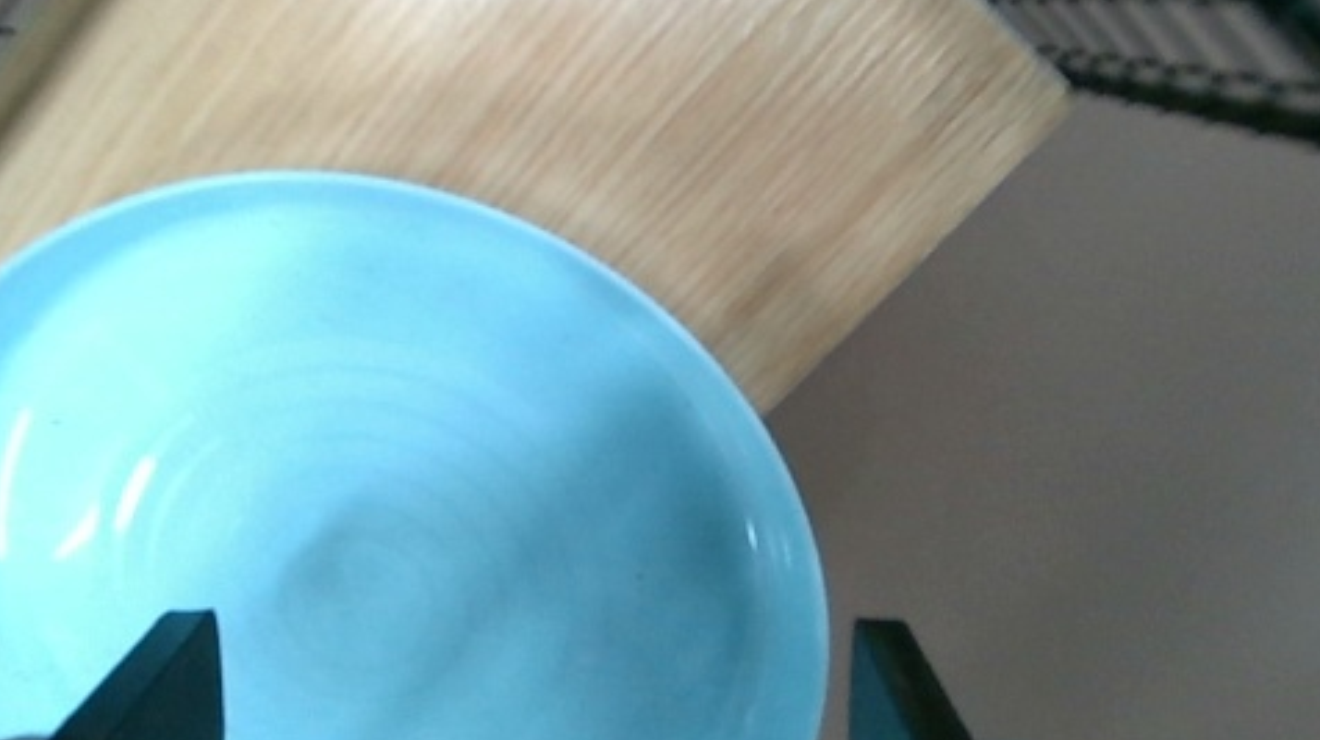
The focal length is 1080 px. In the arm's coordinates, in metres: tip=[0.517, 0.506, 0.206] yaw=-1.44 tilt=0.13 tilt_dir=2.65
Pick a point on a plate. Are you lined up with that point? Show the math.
Plate: pixel (483, 522)
Where the gripper would land: (574, 522)
Offset right in the image ≈ -0.017 m
Offset up in the image ≈ 0.000 m
Image right, in the arm's axes = (cos(yaw), sin(yaw)) = (cos(-1.44), sin(-1.44)) = (0.130, -0.991)
Image up, in the arm's axes = (-sin(yaw), cos(yaw)) = (0.991, 0.130)
Move = offset right * image right + offset up * image up = -0.017 * (0.130, -0.991) + 0.000 * (0.991, 0.130) = (-0.002, 0.017) m
Target = tip + move = (0.517, 0.506) + (-0.002, 0.017) = (0.515, 0.523) m
Length of the move = sqrt((-0.002)^2 + 0.017^2) = 0.017 m
Lined up (within 0.02 m)? 0.017 < 0.02, so yes
